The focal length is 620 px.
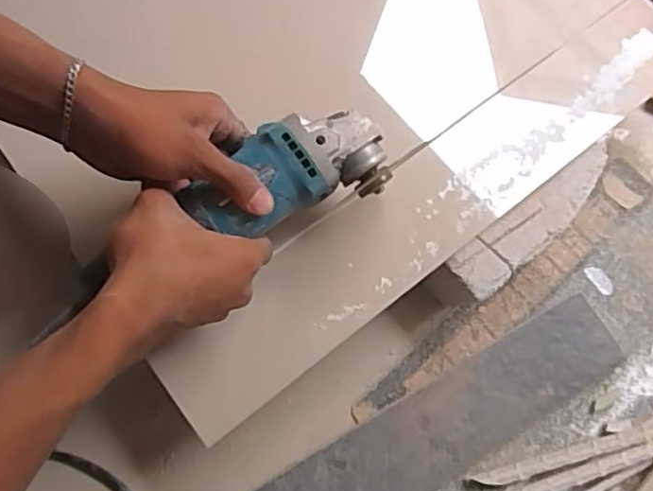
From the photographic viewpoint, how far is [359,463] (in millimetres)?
550

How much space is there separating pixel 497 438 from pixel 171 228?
0.355 meters

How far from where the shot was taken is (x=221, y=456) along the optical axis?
1.782 ft

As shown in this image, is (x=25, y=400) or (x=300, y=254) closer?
(x=25, y=400)

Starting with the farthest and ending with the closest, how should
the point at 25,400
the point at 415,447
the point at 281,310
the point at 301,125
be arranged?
the point at 415,447, the point at 281,310, the point at 301,125, the point at 25,400

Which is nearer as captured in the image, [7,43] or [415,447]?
[7,43]

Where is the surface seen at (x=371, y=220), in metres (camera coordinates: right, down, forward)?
(0.038, -0.022, 0.544)

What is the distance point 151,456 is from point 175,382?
97 millimetres

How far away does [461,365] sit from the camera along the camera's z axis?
1.946ft

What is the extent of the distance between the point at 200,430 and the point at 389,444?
176 mm

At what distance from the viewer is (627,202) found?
26.53 inches

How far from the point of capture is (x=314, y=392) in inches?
22.35

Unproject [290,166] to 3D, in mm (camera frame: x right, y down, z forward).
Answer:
(-27, -58, 449)

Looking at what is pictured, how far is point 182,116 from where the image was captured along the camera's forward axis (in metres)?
0.421

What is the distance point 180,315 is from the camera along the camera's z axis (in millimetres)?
393

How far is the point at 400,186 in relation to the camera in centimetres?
55.5

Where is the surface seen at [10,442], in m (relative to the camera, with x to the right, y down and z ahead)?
(-0.171, 0.106, 0.328)

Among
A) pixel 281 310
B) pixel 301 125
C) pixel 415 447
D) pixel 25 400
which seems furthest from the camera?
pixel 415 447

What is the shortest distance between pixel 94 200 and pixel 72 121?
27.6 cm

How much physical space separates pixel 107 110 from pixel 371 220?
24.5 centimetres

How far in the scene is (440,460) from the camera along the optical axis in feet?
1.842

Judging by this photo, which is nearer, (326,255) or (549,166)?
(326,255)

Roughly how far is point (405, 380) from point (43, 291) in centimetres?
38.9
